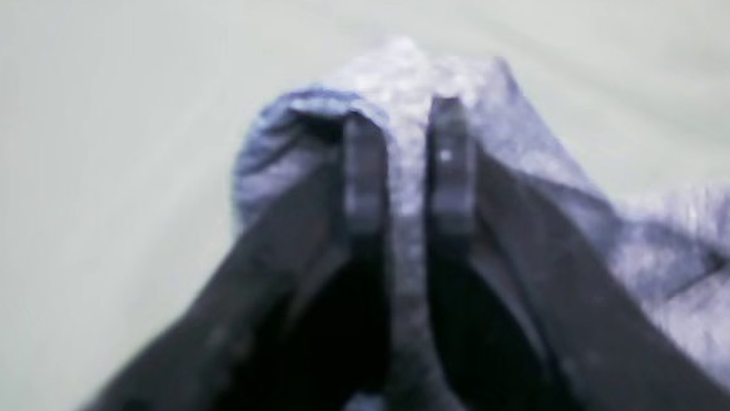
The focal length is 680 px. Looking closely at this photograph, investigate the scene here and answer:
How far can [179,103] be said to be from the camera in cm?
23.2

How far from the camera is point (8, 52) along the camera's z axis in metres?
0.235

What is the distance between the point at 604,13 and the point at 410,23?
82 mm

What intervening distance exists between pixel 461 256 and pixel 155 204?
15.0cm

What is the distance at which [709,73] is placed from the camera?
0.856 ft

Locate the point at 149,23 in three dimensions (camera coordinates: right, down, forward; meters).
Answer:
(-0.076, -0.065, 0.247)

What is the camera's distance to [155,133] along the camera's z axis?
224 millimetres

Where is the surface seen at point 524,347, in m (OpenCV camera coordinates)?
(0.017, 0.015, 0.070)

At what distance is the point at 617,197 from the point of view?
0.230 m

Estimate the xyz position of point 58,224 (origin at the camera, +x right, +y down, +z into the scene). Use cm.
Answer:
(-8.8, 0.5, 20.5)

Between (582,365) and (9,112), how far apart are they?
213 mm

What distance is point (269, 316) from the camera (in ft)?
0.245

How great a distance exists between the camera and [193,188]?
0.215m

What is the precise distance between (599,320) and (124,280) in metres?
0.159

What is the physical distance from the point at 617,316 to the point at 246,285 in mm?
41

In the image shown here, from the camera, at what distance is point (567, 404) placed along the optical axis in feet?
0.202

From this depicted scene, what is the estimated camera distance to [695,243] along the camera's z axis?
20.5 centimetres
